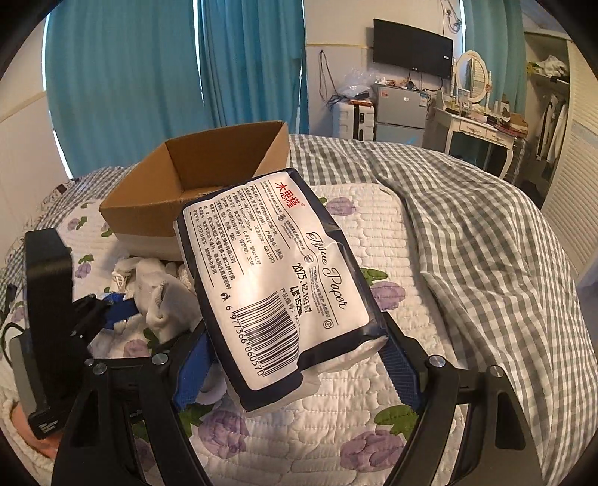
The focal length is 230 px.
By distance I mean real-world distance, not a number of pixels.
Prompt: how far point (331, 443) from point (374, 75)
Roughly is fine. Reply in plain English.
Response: The distance is about 210 cm.

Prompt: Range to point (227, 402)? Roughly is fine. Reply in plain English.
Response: It's about 16 cm away.

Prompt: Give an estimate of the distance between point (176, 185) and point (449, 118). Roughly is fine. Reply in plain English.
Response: Roughly 187 cm in a straight line.

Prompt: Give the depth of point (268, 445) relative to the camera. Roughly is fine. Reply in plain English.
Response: Roughly 13 cm.

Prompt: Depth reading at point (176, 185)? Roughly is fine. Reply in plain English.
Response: The camera is 37 cm from point (176, 185).

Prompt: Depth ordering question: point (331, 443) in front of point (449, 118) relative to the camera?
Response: yes

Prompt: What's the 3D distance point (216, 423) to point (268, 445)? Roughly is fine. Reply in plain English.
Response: approx 5 cm

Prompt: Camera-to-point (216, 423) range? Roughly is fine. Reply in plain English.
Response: Somewhere near 15 cm.

